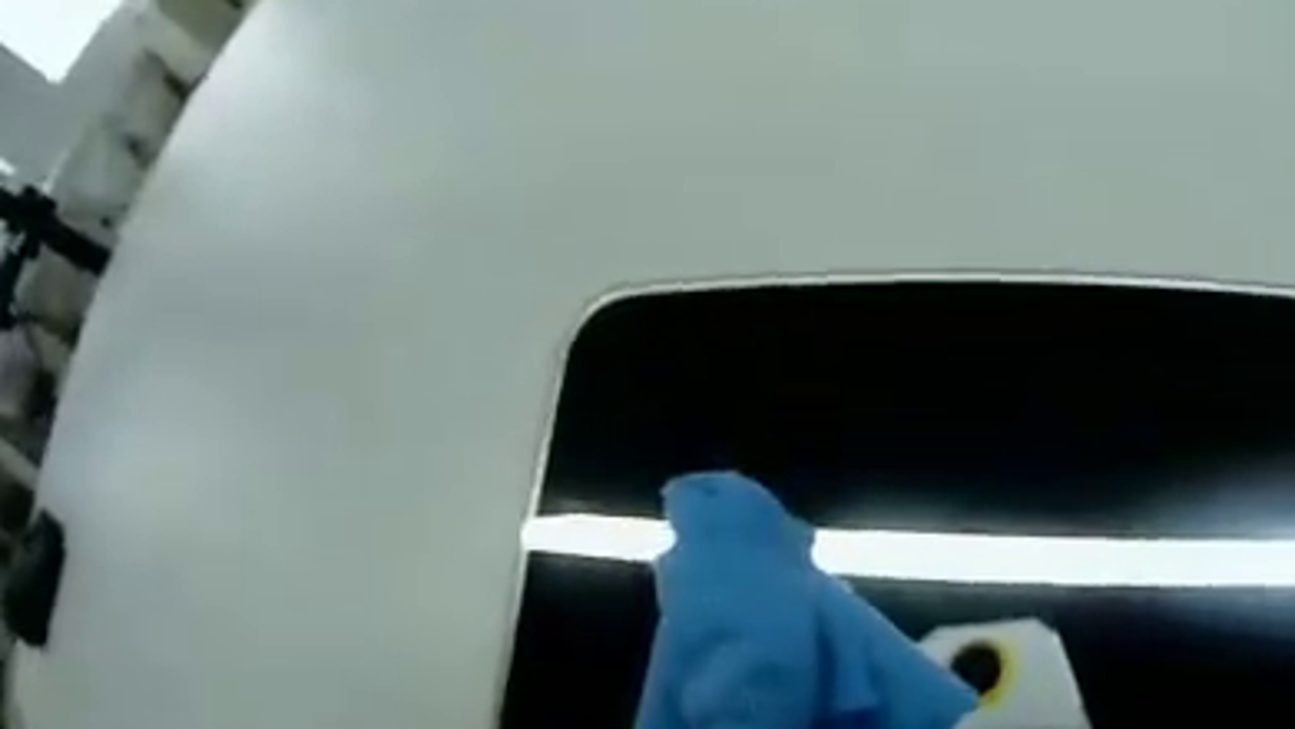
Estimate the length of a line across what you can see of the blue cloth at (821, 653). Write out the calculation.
Real span: about 5.0 cm
Endpoints: (659, 628), (951, 673)
Span in pixels = sqrt((951 - 659)^2 + (673 - 628)^2) = 295 px
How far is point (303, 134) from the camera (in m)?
0.308
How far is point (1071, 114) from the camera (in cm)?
15.3
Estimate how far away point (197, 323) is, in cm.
29.0
